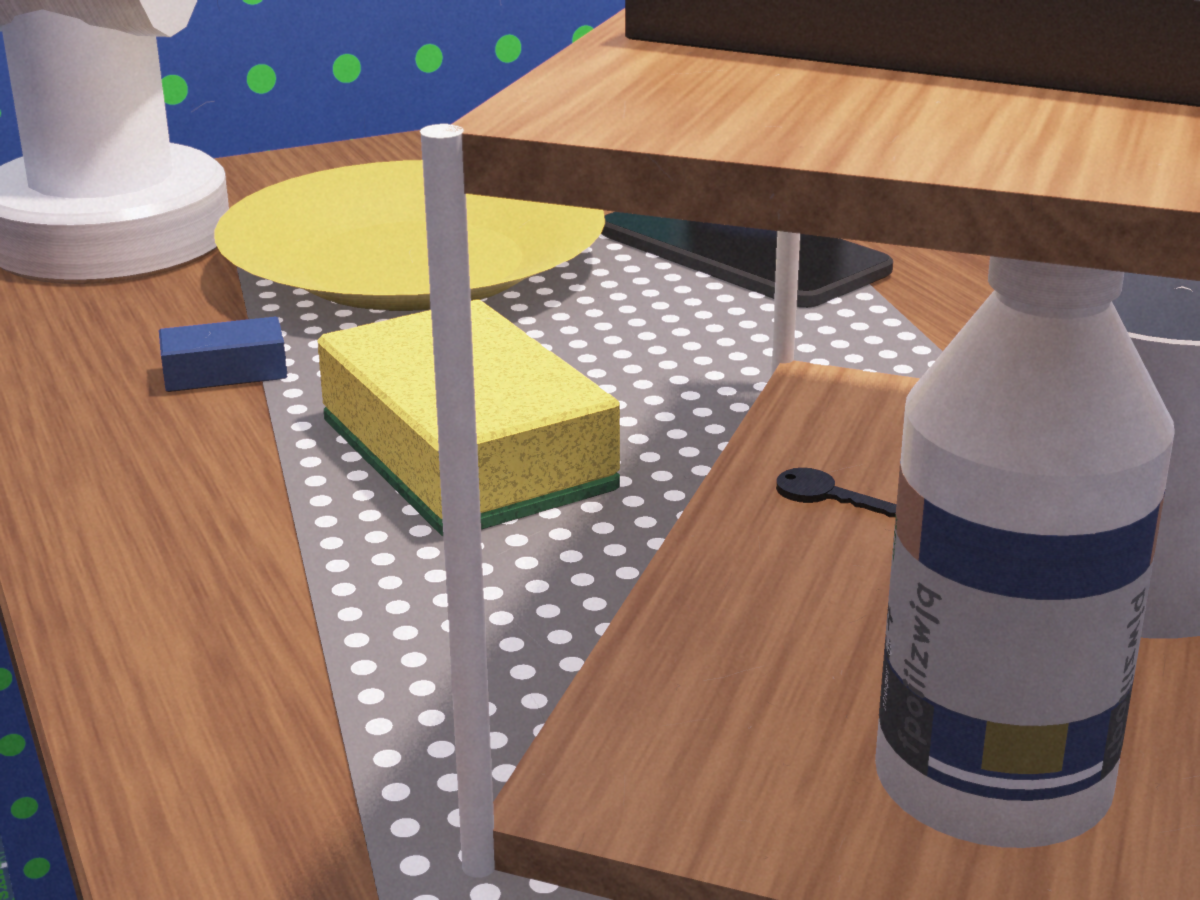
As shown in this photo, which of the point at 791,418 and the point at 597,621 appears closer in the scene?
the point at 597,621

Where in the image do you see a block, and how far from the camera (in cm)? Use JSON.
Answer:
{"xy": [222, 354], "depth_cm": 69.8}

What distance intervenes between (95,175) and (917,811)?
1.749 feet

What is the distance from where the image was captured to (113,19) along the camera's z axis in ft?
2.527

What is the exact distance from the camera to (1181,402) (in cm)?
47.8

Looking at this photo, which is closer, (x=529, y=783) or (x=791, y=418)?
(x=529, y=783)

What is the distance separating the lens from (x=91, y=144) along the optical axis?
79.9 centimetres

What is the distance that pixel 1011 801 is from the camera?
1.395 ft

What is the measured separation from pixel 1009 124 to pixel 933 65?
0.125 feet

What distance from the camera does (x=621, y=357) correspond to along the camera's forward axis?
2.386ft

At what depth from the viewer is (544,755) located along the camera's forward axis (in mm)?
466

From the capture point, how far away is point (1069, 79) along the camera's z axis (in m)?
0.376

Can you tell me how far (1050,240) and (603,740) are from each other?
0.210m

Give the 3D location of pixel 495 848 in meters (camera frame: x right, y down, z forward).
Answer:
(-0.027, 0.102, 0.441)

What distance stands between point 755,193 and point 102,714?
0.913 feet

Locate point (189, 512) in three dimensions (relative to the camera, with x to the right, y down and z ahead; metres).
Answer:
(-0.147, 0.022, 0.615)

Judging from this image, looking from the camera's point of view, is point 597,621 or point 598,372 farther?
point 598,372

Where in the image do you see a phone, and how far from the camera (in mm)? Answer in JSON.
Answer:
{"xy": [752, 255], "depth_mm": 809}

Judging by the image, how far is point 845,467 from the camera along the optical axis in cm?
61.1
